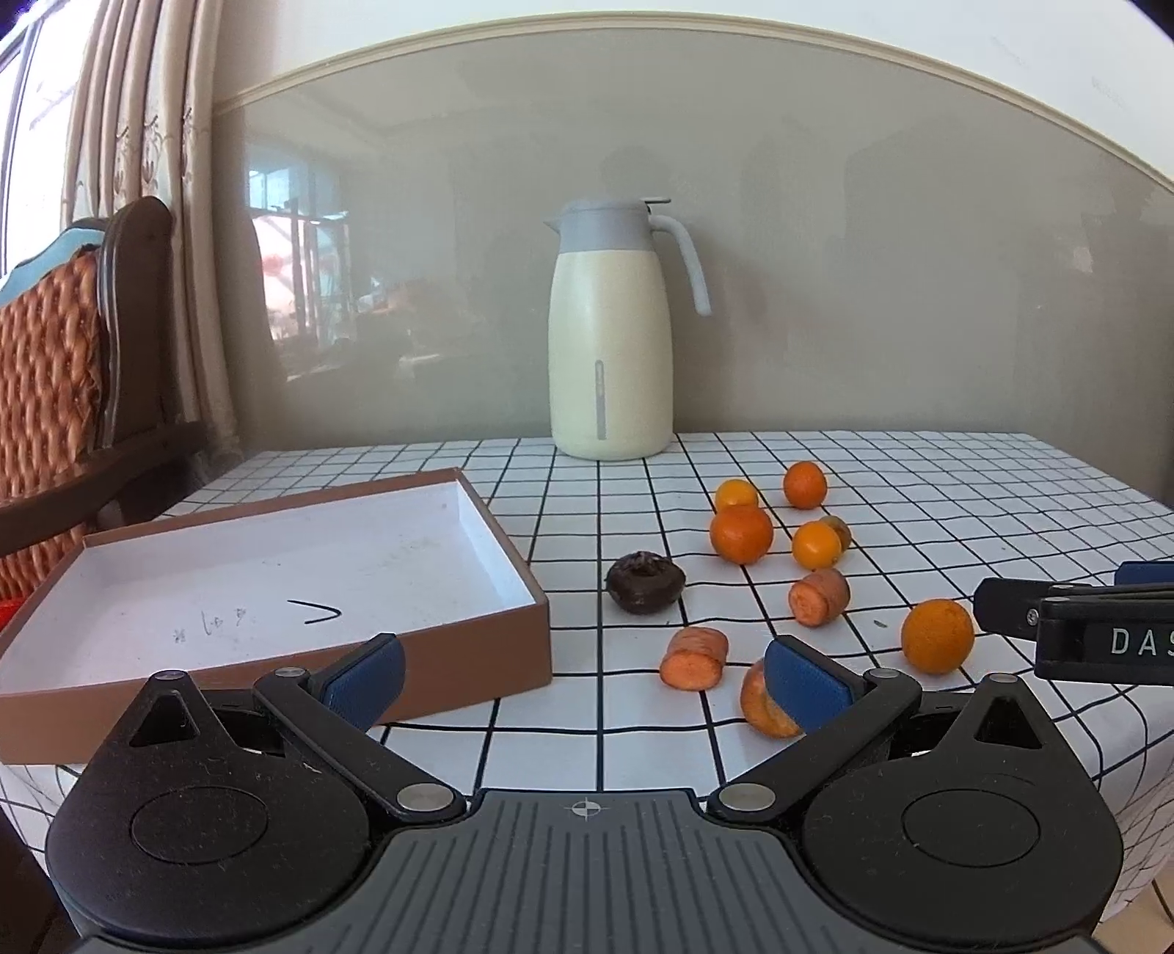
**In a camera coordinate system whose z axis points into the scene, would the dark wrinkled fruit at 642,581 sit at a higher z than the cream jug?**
No.

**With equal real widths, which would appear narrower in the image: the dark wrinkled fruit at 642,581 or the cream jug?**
The cream jug.

